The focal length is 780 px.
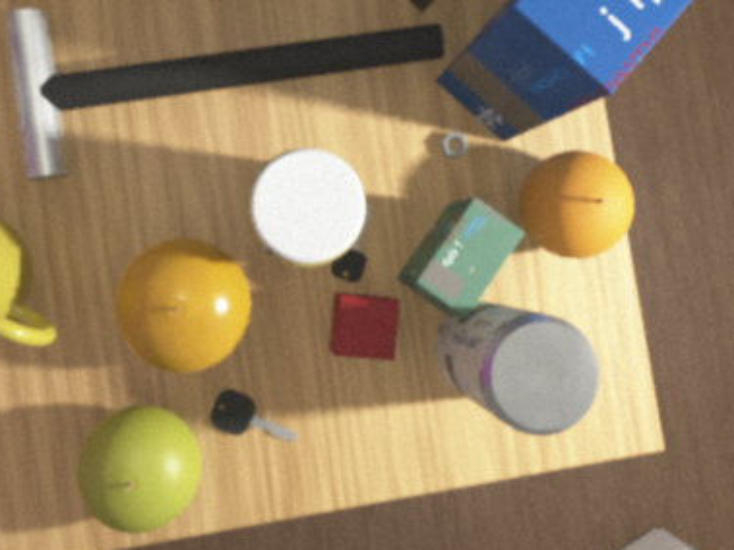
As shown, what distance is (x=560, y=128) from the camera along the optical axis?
0.560 meters

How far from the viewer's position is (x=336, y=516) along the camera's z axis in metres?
1.372

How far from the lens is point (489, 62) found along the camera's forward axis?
17.95 inches

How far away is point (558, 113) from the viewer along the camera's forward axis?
449 millimetres

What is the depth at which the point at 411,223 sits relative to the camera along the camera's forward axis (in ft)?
1.794

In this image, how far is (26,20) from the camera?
48.0 centimetres
